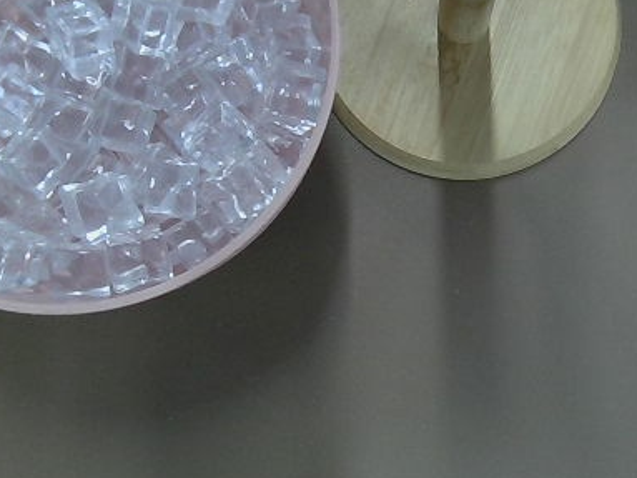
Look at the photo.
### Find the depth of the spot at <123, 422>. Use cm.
36.7

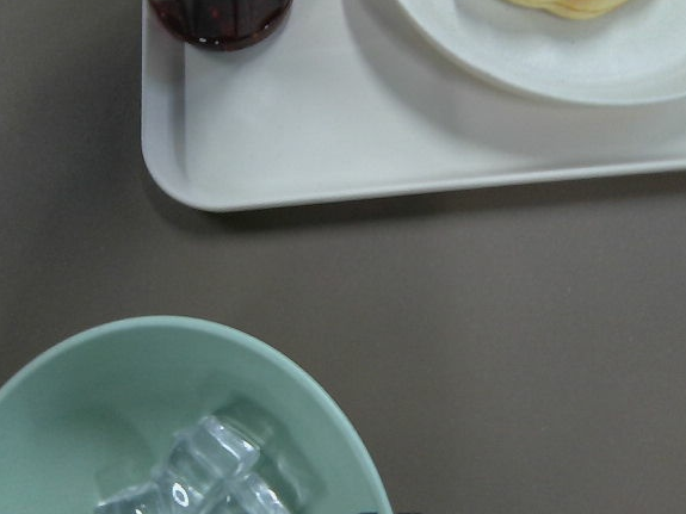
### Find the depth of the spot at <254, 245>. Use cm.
23.4

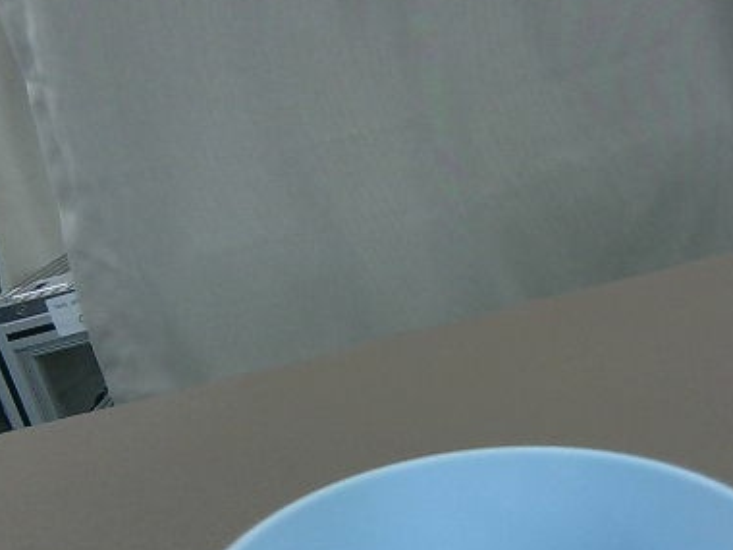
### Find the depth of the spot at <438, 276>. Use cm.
110.6

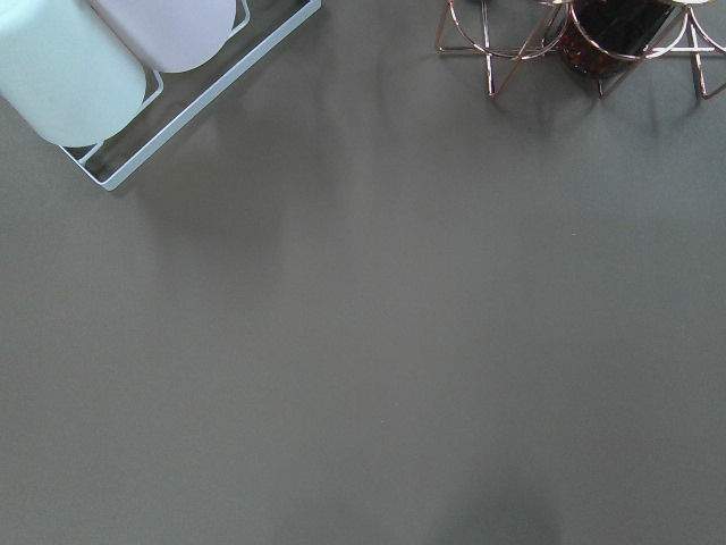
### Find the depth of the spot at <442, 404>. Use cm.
38.1

